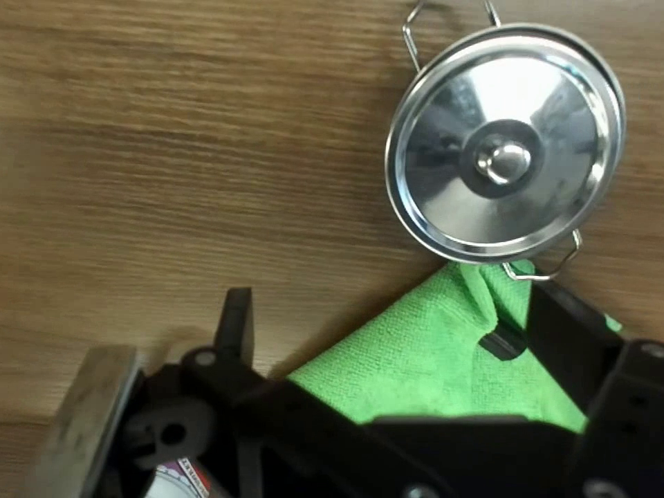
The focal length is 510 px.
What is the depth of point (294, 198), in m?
0.266
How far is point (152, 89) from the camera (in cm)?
24.9
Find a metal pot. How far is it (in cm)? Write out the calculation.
Location: (508, 130)
Endpoints: (397, 108), (612, 174)
Apparent size = sqrt((612 - 397)^2 + (174 - 108)^2) = 225 px
Physical size ≈ 10.3 cm
Distance from the camera = focal length * physical size / apparent size = 510 * 10.3 / 225 = 23.3 cm
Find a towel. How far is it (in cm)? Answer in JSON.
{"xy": [409, 367], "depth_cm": 28.2}
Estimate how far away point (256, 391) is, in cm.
9.5
